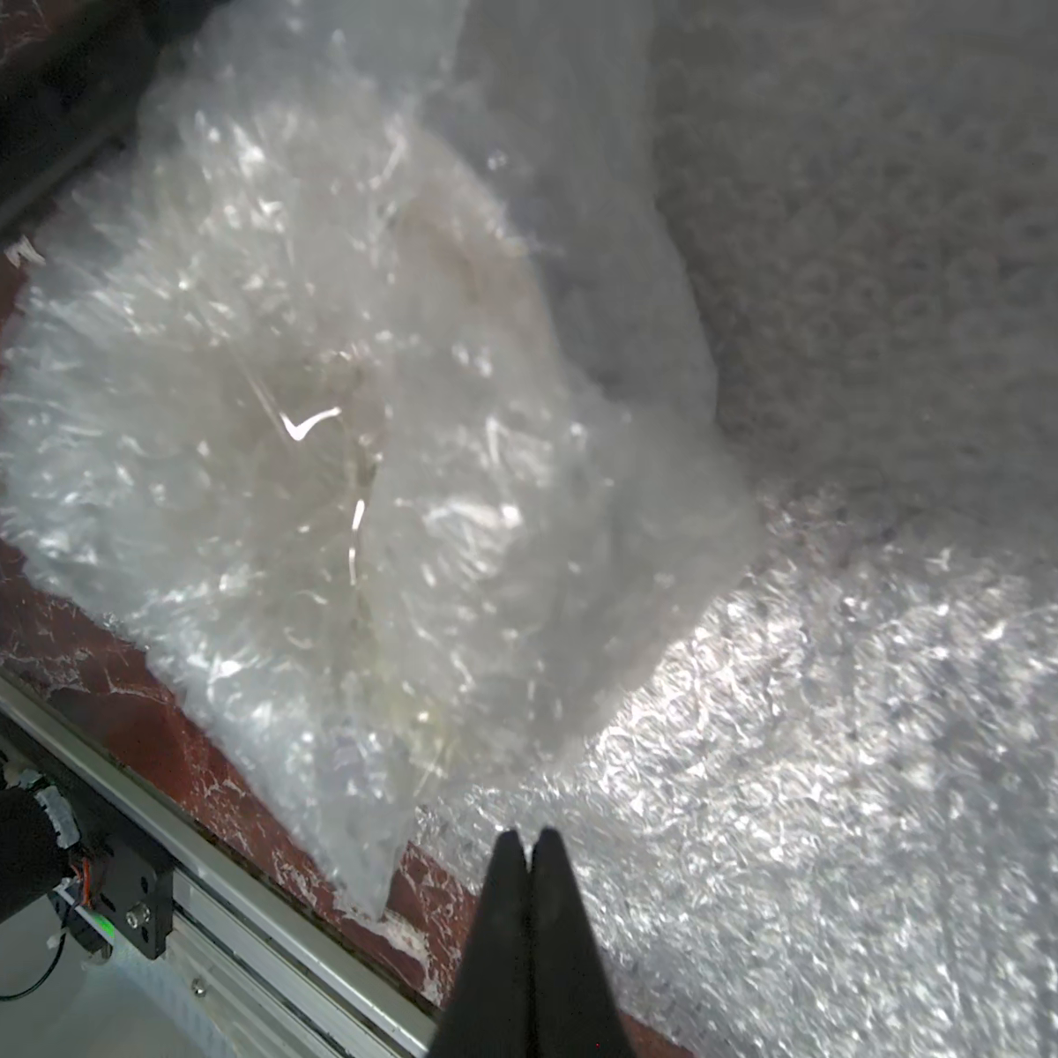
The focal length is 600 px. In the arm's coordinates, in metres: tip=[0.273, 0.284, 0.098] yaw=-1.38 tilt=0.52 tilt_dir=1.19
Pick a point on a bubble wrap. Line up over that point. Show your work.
Bubble wrap: at (983, 802)
Going straight down, the gripper lands at: (658, 658)
Gap right in the image ~ 0.079 m
Gap up in the image ~ -0.019 m
Image right, in the arm's axes = (cos(yaw), sin(yaw)) = (cos(-1.38), sin(-1.38)) = (0.190, -0.982)
Image up, in the arm's axes = (-sin(yaw), cos(yaw)) = (0.982, 0.190)
Move = gap right * image right + gap up * image up = 0.079 * (0.190, -0.982) + (-0.019) * (0.982, 0.190) = (-0.004, -0.081) m
New position = tip + move = (0.273, 0.284) + (-0.004, -0.081) = (0.269, 0.203) m
Length of the move = sqrt((-0.004)**2 + (-0.081)**2) = 0.081 m
Lined up already (within 0.02 m)? 0.081 >= 0.02, so no
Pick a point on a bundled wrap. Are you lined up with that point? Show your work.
Bundled wrap: at (448, 306)
Going straight down, the gripper lands at: (658, 658)
Gap right in the image ~ -0.003 m
Gap up in the image ~ 0.078 m
Image right, in the arm's axes = (cos(yaw), sin(yaw)) = (cos(-1.38), sin(-1.38)) = (0.190, -0.982)
Image up, in the arm's axes = (-sin(yaw), cos(yaw)) = (0.982, 0.190)
Move = gap right * image right + gap up * image up = -0.003 * (0.190, -0.982) + 0.078 * (0.982, 0.190) = (0.076, 0.018) m
New position = tip + move = (0.273, 0.284) + (0.076, 0.018) = (0.349, 0.302) m
Length of the move = sqrt(0.076**2 + 0.018**2) = 0.078 m
Lined up (within 0.02 m)? 0.078 >= 0.02, so no
